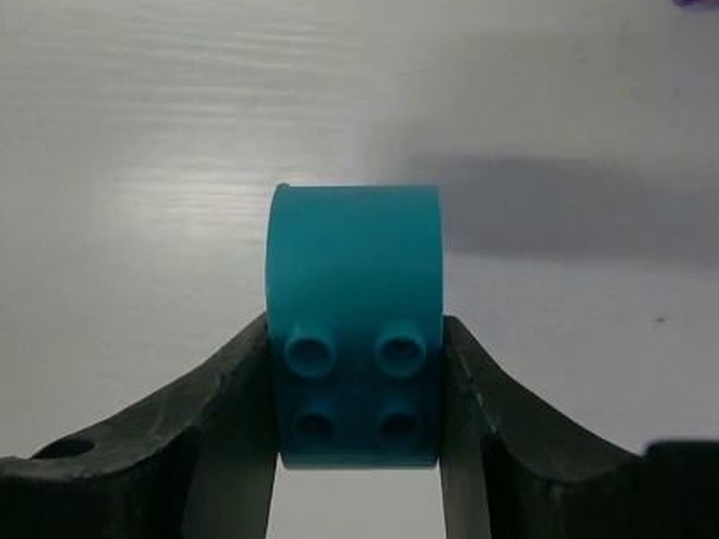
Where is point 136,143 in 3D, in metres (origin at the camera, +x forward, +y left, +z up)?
(0.229, 0.076, 0.043)

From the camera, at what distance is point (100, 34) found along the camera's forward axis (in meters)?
0.217

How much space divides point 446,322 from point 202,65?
0.130 metres

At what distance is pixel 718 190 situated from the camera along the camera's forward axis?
0.197 meters

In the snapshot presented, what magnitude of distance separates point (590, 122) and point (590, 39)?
2.4cm

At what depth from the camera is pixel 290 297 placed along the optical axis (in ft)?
0.397

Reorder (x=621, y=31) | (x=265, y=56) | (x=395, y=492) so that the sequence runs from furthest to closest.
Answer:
(x=395, y=492), (x=265, y=56), (x=621, y=31)

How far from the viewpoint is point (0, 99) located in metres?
0.233

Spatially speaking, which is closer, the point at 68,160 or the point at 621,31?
the point at 621,31

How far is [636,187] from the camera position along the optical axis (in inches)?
7.92

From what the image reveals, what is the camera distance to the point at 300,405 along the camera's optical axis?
0.417ft

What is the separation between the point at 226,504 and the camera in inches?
3.68

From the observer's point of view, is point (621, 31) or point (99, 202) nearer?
point (621, 31)

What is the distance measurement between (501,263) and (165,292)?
0.122 m

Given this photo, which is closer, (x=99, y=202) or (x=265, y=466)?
(x=265, y=466)

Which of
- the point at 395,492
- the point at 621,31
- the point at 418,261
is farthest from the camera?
the point at 395,492

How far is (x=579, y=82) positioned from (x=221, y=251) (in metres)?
0.132

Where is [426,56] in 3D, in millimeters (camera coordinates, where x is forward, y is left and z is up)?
(200, -20, 65)

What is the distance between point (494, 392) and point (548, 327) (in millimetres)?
134

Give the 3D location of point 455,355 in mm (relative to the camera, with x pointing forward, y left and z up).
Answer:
(115, -17, -15)

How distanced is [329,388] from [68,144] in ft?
0.521

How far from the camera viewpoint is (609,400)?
8.97 inches

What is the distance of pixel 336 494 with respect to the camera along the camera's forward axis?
0.866ft
